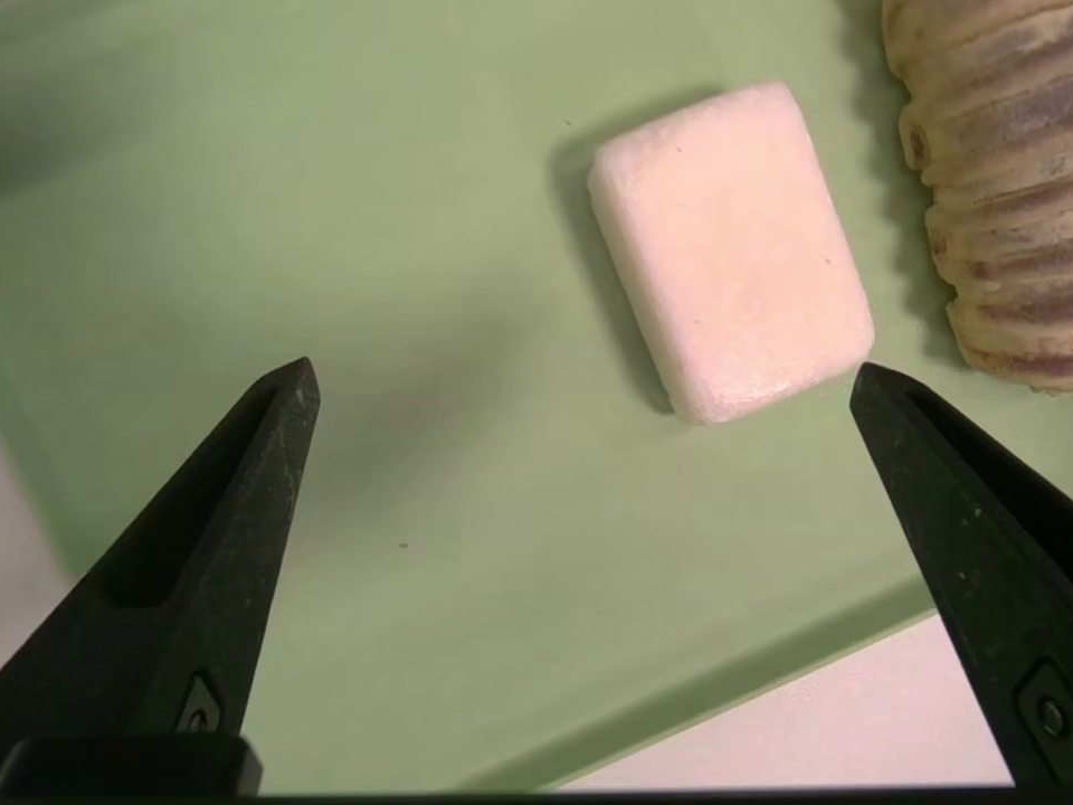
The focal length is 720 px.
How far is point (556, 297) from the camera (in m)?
0.22
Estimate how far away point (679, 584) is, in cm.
23.2
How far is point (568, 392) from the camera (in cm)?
22.3
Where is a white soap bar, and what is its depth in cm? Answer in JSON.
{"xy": [719, 221], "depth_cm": 19.6}
